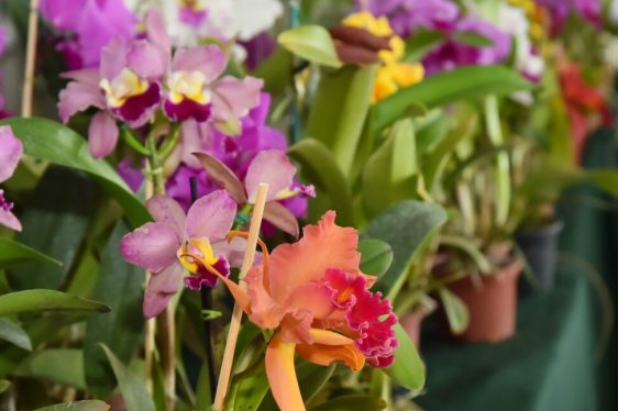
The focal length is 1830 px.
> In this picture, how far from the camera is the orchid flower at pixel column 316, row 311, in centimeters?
The orchid flower at pixel column 316, row 311 sits about 111.8cm away.
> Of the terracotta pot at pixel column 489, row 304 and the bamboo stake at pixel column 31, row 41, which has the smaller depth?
The bamboo stake is nearer the lens.
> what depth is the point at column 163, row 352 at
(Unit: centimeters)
The depth is 143.6cm.
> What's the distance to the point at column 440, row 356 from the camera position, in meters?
I'd say 2.008m.
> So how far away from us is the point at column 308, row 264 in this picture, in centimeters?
Maybe 112.5cm.
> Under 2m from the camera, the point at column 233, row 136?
Yep.
